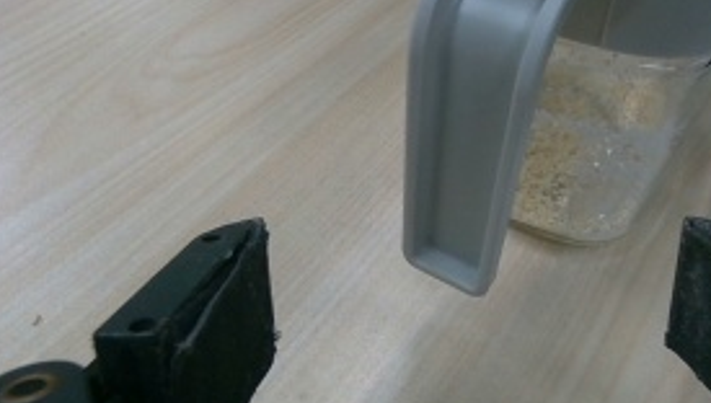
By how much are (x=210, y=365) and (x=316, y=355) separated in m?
0.071

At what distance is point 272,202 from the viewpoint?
0.177 metres

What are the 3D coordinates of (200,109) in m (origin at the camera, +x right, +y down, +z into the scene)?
(-0.054, -0.032, 0.207)

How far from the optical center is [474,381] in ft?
0.445

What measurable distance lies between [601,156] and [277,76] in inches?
5.03

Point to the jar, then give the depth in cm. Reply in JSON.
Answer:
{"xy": [606, 145], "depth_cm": 12.7}

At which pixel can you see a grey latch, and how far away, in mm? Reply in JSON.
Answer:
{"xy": [477, 120], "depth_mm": 98}

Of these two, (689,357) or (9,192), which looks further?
(9,192)

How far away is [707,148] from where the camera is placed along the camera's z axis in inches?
6.91

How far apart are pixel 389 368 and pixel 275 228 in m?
0.056

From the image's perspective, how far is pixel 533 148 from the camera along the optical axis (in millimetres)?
136

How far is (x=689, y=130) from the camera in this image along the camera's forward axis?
0.181 metres

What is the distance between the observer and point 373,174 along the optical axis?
18.1cm

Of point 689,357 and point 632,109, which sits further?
point 632,109

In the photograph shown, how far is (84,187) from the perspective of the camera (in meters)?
0.187

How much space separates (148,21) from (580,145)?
188mm

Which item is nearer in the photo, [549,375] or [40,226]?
[549,375]

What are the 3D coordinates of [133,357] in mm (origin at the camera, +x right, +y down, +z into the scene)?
(-25, 18, 67)

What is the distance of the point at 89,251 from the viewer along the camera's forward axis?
171 mm
